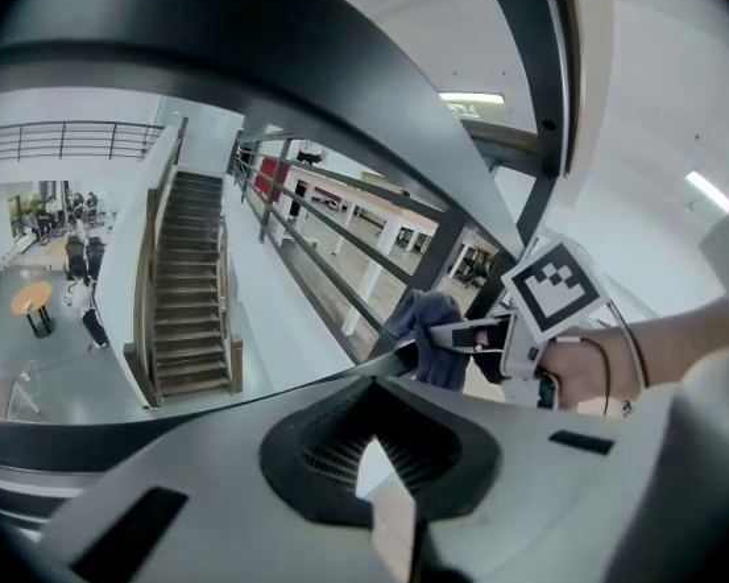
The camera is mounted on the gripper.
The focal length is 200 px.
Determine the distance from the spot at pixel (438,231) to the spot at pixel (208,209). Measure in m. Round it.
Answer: 5.19 meters.
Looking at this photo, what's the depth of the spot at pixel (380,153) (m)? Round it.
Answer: 0.13 meters.
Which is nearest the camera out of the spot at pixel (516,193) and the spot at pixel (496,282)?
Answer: The spot at pixel (496,282).
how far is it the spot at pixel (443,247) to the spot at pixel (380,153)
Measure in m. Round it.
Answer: 0.35 meters.
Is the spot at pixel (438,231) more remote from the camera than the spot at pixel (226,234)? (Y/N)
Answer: N.
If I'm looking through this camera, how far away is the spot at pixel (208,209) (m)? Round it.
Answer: 3.65 meters.
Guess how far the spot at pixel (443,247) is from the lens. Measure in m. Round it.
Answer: 0.44 meters.
